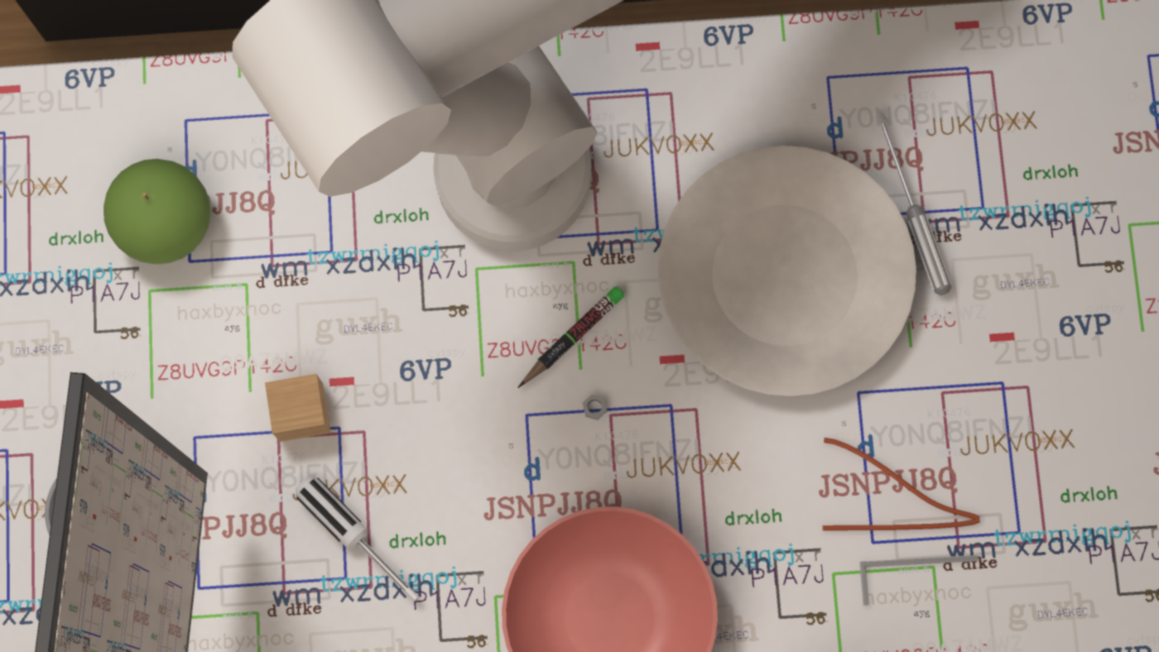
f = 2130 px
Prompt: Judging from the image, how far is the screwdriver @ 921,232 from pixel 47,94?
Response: 0.67 meters

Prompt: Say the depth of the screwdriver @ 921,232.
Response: 1.58 meters

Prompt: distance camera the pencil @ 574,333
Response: 1.57 meters

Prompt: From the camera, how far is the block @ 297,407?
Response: 1.53 meters

